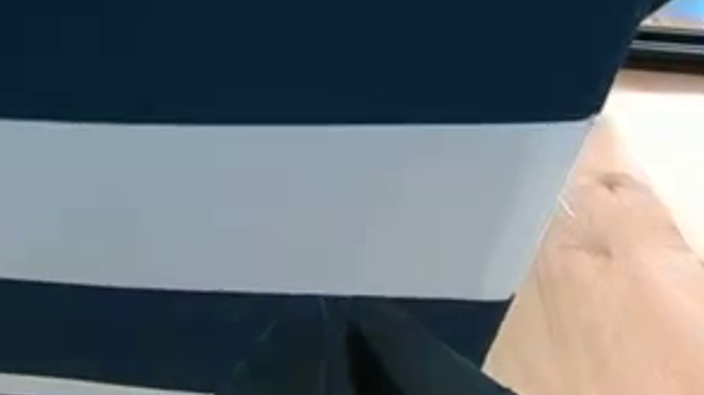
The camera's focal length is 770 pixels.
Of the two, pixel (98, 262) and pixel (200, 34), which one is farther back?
pixel (98, 262)
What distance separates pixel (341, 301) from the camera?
222 mm
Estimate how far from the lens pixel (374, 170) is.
193 mm
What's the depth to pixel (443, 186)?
196 mm
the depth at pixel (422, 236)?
206 mm
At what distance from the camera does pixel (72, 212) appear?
203 mm
